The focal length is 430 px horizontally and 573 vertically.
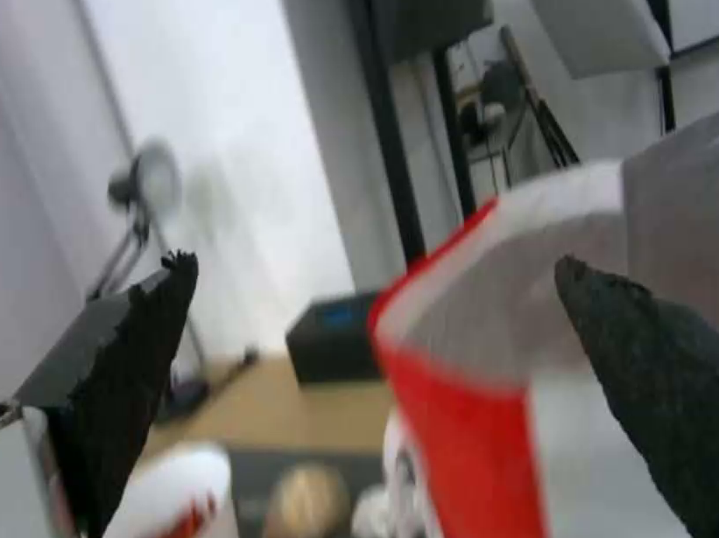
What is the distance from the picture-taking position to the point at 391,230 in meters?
1.047

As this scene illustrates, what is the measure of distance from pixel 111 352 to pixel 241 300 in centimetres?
104.1

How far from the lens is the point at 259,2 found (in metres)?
0.808

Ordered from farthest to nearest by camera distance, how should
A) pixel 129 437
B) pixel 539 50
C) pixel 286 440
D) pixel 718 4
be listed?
pixel 539 50, pixel 718 4, pixel 286 440, pixel 129 437

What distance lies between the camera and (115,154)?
3.573 feet

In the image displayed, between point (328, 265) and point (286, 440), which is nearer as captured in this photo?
point (286, 440)

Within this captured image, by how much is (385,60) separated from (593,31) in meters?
1.094

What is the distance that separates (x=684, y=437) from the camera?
82 millimetres

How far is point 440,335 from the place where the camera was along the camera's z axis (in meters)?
0.318

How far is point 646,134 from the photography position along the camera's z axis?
2.561 metres

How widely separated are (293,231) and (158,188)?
288 millimetres

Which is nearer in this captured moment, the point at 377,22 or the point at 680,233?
the point at 680,233

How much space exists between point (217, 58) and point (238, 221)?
27.9 centimetres

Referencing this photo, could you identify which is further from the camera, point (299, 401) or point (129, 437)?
point (299, 401)

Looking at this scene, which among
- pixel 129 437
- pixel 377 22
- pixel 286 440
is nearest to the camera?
pixel 129 437

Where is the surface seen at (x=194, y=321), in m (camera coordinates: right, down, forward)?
(-0.466, 0.111, 1.185)

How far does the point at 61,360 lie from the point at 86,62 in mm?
1217

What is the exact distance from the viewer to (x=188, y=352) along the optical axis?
1.161 meters

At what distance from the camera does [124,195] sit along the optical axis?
2.879 ft

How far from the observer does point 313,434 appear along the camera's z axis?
703 millimetres

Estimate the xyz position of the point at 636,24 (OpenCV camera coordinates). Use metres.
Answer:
(0.884, -0.590, 1.399)

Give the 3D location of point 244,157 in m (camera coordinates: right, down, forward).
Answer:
(-0.258, -0.189, 0.945)

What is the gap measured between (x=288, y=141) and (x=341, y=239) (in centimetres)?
18.9
